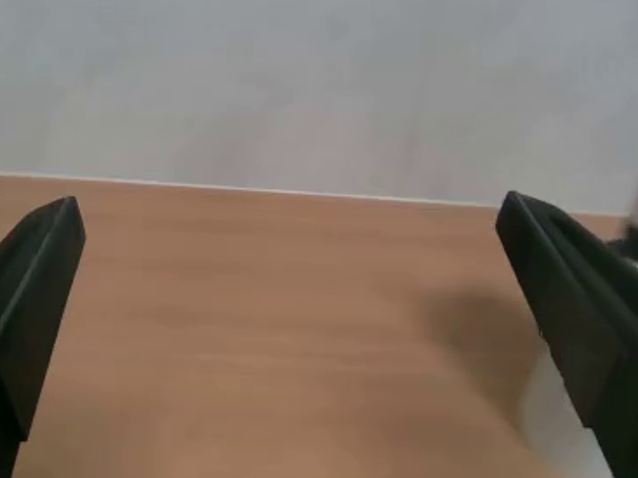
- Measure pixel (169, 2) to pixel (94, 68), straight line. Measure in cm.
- 15.2 cm
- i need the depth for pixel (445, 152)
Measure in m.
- 0.931 m
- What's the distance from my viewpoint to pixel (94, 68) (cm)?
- 80.7 cm
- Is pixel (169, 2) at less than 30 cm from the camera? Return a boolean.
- false
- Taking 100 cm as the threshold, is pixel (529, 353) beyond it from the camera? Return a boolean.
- false
